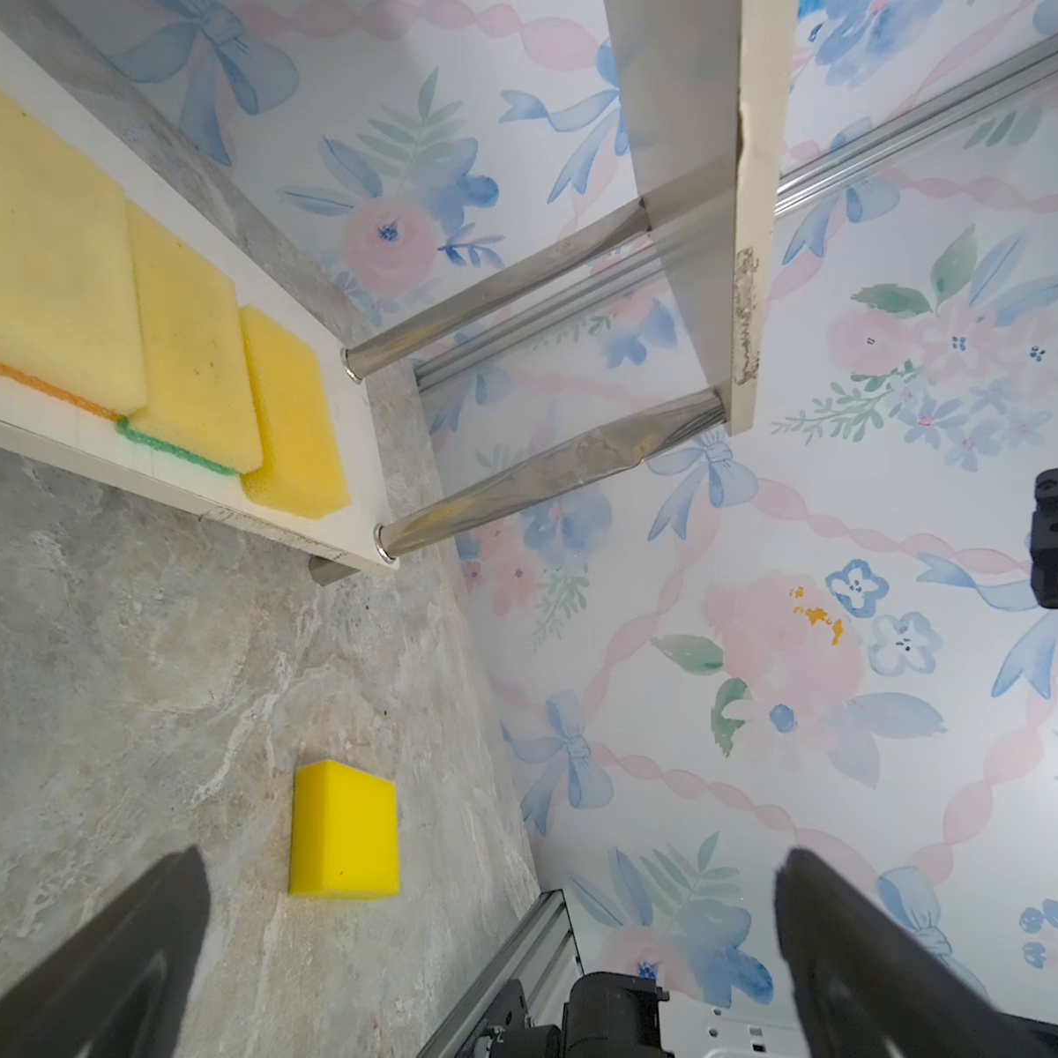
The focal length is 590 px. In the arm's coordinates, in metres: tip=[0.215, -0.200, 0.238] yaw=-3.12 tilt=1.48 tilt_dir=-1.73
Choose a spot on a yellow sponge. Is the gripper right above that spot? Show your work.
Yellow sponge: at (341, 802)
Where the gripper would land: left of the image
Error right in the image ≈ 0.197 m
Error up in the image ≈ 0.166 m
Image right, in the arm's axes = (cos(yaw), sin(yaw)) = (cos(-3.12), sin(-3.12)) = (-1.000, -0.022)
Image up, in the arm's axes = (-sin(yaw), cos(yaw)) = (0.022, -1.000)
Move = error right × image right + error up × image up = 0.197 × (-1.000, -0.022) + 0.166 × (0.022, -1.000) = (-0.193, -0.170) m
New position = tip + move = (0.215, -0.200) + (-0.193, -0.170) = (0.022, -0.370) m
Distance to move = √((-0.193)² + (-0.170)²) = 0.257 m
Lined up (within 0.02 m)? 0.257 ≥ 0.02, so no
